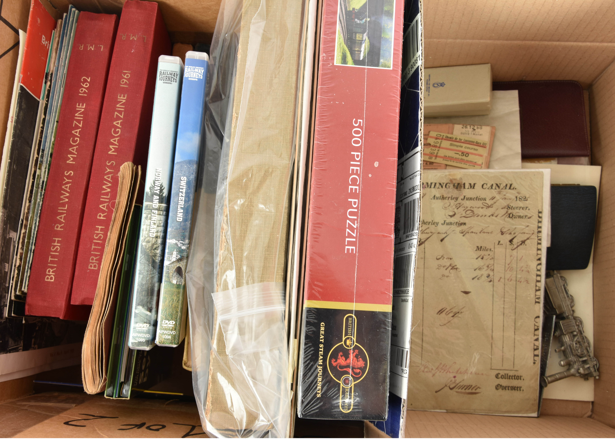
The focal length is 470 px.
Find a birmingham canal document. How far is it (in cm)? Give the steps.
Position in the image: (478, 291)
Edges: (470, 411), (487, 171)
Apparent size = sqrt((487 - 470)^2 + (411 - 171)^2) = 241 px
Real size: about 21.2 cm
Distance from the camera = focal length * real size / apparent size = 470 * 21.2 / 241 = 41.3 cm
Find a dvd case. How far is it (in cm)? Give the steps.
Position in the image: (155, 202)
Edges: (141, 347), (173, 57)
Apparent size = sqrt((173 - 141)^2 + (347 - 57)^2) = 292 px
Real size: about 18.3 cm
Distance from the camera = focal length * real size / apparent size = 470 * 18.3 / 292 = 29.5 cm
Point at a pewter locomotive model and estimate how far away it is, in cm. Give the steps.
Position in the image: (569, 334)
Edges: (555, 271), (577, 375)
Apparent size = sqrt((577 - 555)^2 + (375 - 271)^2) = 106 px
Real size: about 9.6 cm
Distance from the camera = focal length * real size / apparent size = 470 * 9.6 / 106 = 42.6 cm
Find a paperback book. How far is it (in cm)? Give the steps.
Position in the image: (29, 187)
Edges: (12, 315), (59, 23)
Apparent size = sqrt((59 - 12)^2 + (315 - 23)^2) = 296 px
Real size: about 20.7 cm
Distance from the camera = focal length * real size / apparent size = 470 * 20.7 / 296 = 32.9 cm
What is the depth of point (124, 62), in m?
0.324
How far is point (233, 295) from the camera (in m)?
0.269
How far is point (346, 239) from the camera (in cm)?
26.2
